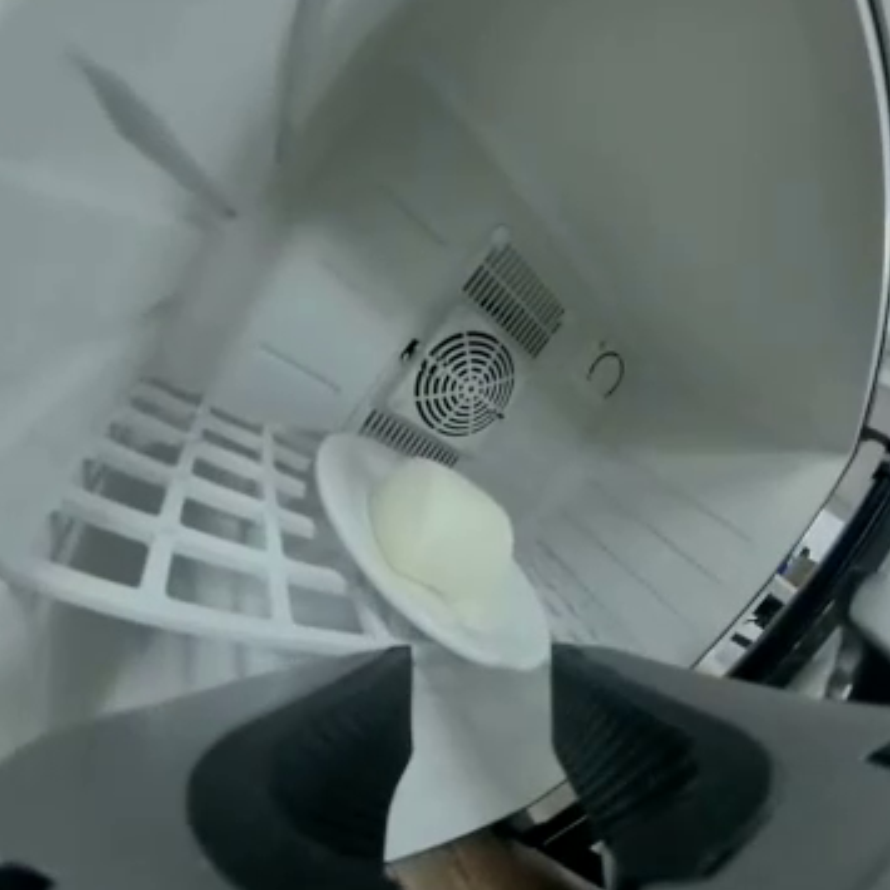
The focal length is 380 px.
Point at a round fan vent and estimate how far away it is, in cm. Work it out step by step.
Pixel: (465, 377)
Edges: (434, 429), (495, 337)
Size in pixels = sqrt((495 - 434)^2 + (429 - 337)^2) = 110 px
True size: about 7.9 cm
Depth = focal length * true size / size in pixels = 380 * 7.9 / 110 = 27.3 cm
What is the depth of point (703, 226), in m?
0.17
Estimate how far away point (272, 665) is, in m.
0.23
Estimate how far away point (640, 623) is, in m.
0.30
